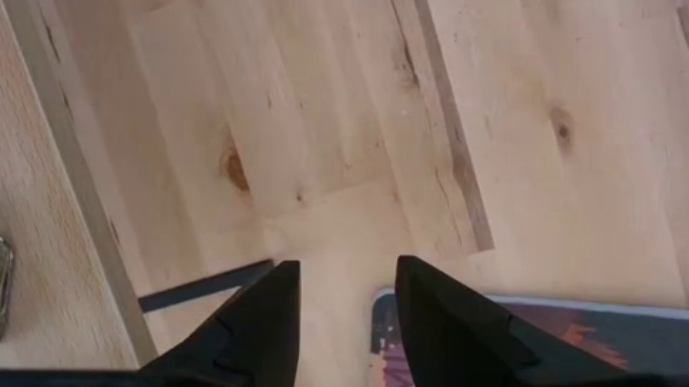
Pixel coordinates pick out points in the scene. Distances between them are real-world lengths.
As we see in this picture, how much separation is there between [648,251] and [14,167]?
30.3 centimetres

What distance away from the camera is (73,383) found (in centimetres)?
3.3

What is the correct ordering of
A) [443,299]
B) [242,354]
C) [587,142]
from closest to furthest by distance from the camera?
[242,354]
[443,299]
[587,142]

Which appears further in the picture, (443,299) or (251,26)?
(251,26)

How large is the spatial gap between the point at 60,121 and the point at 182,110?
14.3 centimetres

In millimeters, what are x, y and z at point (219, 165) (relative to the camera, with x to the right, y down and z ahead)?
(-79, -17, 286)

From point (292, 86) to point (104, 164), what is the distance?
5.41 inches

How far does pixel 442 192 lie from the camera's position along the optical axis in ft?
0.89

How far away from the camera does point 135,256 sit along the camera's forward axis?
0.30m

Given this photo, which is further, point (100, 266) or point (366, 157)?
point (366, 157)

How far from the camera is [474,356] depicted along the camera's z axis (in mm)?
69

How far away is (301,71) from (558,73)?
0.14 metres

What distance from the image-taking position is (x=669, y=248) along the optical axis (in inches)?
10.33

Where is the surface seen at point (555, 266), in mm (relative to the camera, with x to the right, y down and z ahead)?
(120, 42, 271)

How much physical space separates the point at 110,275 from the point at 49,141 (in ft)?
0.15

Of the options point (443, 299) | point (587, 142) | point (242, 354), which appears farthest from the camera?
point (587, 142)

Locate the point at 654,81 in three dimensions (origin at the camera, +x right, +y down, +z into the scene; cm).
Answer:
(16.2, -5.9, 25.3)

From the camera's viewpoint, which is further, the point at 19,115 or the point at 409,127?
the point at 409,127

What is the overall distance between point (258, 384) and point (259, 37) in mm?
247

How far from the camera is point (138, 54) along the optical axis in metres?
0.28

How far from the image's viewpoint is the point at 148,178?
29.3 centimetres

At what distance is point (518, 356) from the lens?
0.06m

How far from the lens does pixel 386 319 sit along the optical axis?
0.912 ft
